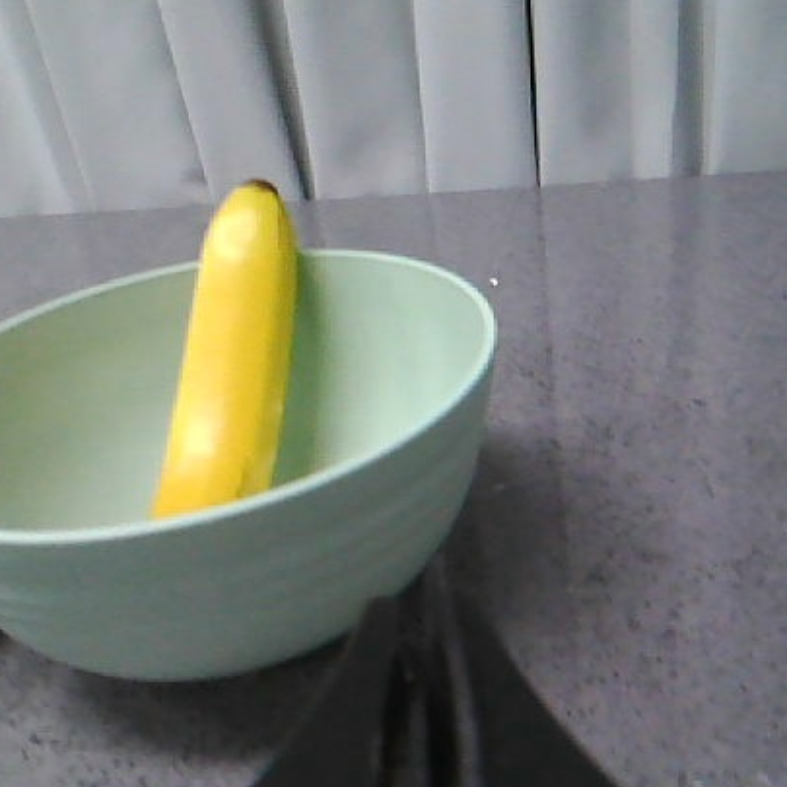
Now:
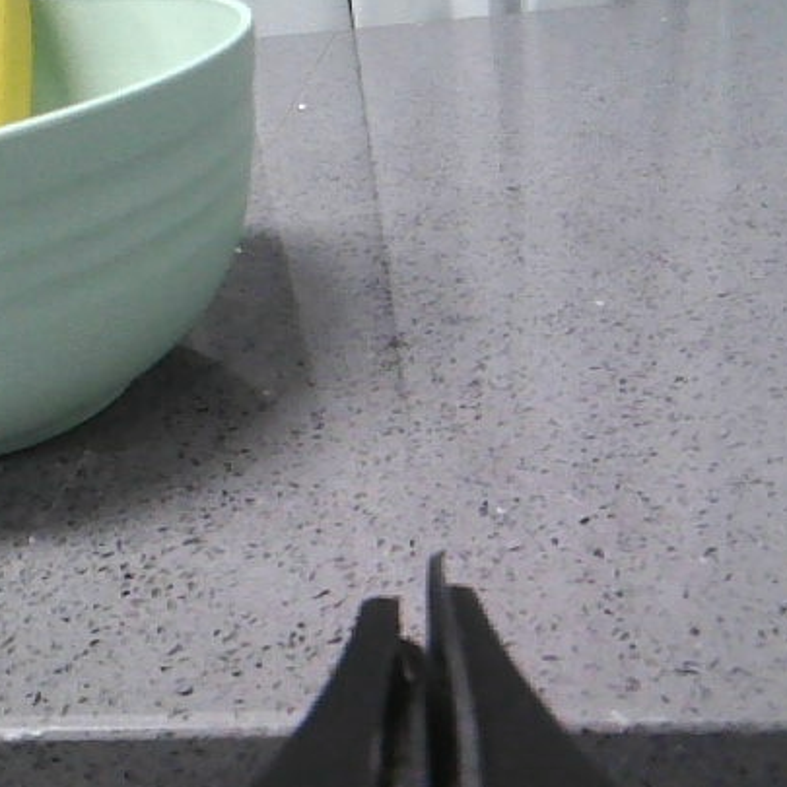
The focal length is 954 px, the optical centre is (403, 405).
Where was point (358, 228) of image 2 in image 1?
[552, 435]
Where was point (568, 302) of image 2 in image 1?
[756, 547]
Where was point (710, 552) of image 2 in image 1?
out of view
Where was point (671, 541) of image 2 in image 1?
out of view
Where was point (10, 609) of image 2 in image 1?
out of view
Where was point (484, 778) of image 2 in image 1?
on the gripper
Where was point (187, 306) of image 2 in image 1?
[423, 558]
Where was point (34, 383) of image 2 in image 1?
[304, 633]
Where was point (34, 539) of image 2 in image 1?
hidden
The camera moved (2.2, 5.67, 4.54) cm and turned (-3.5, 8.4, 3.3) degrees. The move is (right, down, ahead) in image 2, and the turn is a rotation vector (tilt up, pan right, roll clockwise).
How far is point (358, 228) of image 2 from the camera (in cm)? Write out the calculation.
Match in image 1: (552, 435)
Lens distortion: small
Without the rotation = (552, 435) rotated by (3.5, -8.4, -3.3) degrees = (411, 372)
Parallax in y = 372 - 228 = 144 px
Pixels from centre = 372 - 405 = -33 px
Depth = (focal length * move down - pixels from centre * move ahead) / parallax = (954 * 5.67 - (-33) * 4.54) / 144 = (5409.18 - (-149.82)) / 144 = 5559 / 144 = 38.6 cm
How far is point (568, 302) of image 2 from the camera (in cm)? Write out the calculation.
Match in image 1: (756, 547)
Lens distortion: small
Without the rotation = (756, 547) rotated by (3.5, -8.4, -3.3) degrees = (608, 468)
Parallax in y = 468 - 302 = 166 px
Pixels from centre = 468 - 405 = 63 px
Depth = (focal length * move down - pixels from centre * move ahead) / parallax = (954 * 5.67 - 63 * 4.54) / 166 = (5409.18 - 286.02) / 166 = 5123.16 / 166 = 30.9 cm
